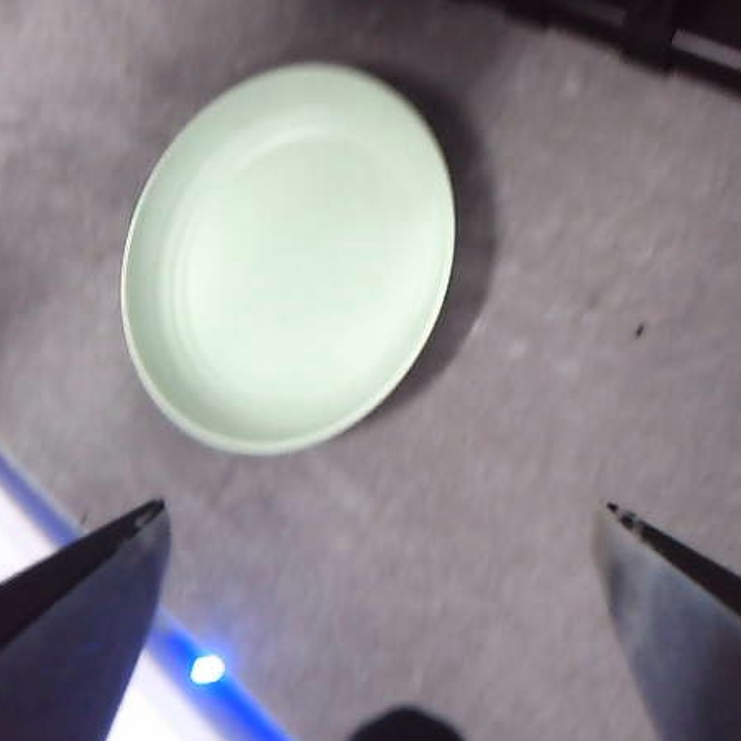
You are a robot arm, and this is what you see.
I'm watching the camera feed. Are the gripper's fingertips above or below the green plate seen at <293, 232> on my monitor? below
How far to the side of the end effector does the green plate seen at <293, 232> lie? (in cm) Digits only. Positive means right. -5.6
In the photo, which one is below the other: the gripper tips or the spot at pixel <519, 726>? the spot at pixel <519, 726>
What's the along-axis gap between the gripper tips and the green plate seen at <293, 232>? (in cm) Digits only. 29.7
